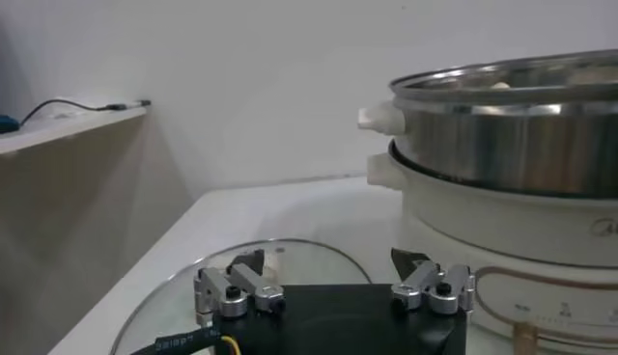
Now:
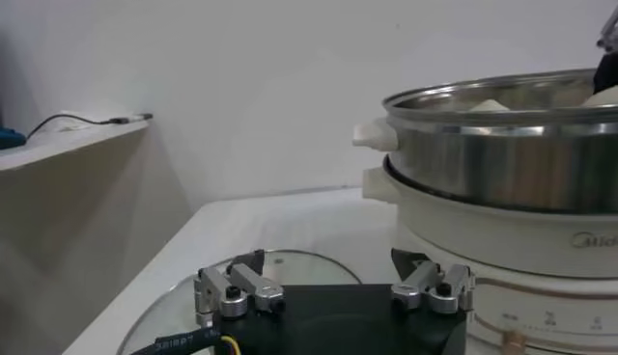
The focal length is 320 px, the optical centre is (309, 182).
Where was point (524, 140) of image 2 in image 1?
[540, 119]
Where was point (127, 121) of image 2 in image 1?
[125, 107]
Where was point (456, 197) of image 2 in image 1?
[466, 182]
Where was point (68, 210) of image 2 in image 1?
[66, 199]
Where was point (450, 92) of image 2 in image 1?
[459, 75]
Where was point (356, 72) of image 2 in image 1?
[360, 57]
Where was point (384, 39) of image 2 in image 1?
[389, 22]
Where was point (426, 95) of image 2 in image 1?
[434, 79]
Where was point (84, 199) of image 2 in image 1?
[82, 187]
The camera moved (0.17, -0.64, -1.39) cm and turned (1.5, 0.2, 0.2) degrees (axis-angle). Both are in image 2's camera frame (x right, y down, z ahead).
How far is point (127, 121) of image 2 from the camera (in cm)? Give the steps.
Match in image 1: (125, 107)
Lens distortion: small
With the camera's turn undone = (125, 107) rotated by (-1.5, -0.2, -0.2) degrees = (124, 116)
Shift in y = 116 - 121 = -5 px, too small to triangulate
Depth ~ 66.9 cm
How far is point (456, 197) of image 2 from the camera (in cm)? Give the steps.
Match in image 1: (466, 182)
Lens distortion: small
With the camera's turn undone = (466, 182) rotated by (-1.5, -0.2, -0.2) degrees = (465, 190)
Shift in x = 465 - 456 = 9 px, too small to triangulate
Depth ~ 26.4 cm
